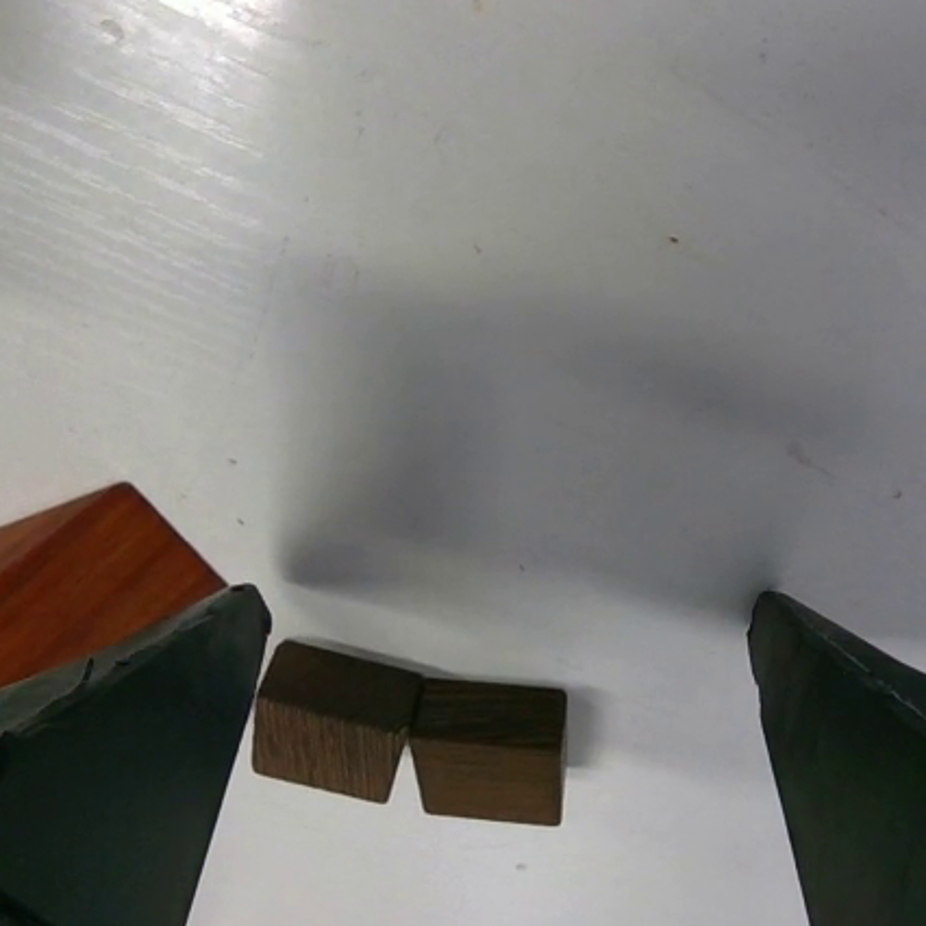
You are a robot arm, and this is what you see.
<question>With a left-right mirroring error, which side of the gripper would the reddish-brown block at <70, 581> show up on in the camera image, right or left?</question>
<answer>right</answer>
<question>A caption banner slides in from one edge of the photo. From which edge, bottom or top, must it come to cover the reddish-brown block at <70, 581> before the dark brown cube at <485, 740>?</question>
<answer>top</answer>
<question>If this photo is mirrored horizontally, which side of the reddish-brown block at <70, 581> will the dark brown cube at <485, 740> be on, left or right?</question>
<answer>left</answer>
